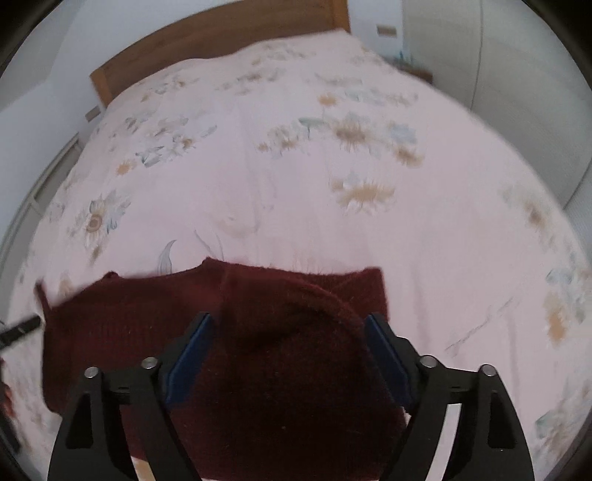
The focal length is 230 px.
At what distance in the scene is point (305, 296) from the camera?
0.646ft

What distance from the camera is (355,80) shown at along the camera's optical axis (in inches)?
22.05

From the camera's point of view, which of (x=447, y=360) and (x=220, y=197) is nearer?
(x=447, y=360)

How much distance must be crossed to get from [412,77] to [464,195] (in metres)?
0.72

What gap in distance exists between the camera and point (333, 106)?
441mm

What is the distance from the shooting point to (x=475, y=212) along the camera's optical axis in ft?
0.78

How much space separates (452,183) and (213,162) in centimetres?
39.9

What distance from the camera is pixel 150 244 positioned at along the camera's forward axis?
0.29 meters

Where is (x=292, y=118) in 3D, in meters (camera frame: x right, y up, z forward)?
(0.001, 0.284, 0.425)

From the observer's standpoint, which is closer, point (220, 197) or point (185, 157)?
point (220, 197)

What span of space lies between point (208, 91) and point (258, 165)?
656mm

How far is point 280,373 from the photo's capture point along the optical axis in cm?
15.4

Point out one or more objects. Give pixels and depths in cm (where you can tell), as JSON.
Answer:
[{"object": "garment", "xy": [122, 333], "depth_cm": 20.6}, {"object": "bedspread", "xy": [296, 184], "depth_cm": 30.4}, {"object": "wooden headboard", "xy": [207, 48]}]

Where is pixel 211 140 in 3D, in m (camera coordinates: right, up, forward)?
(-0.175, 0.242, 0.429)

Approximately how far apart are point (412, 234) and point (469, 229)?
90 mm

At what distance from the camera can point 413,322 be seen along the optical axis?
19.0 centimetres

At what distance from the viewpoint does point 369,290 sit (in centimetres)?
18.8

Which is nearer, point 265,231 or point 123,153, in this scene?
point 265,231
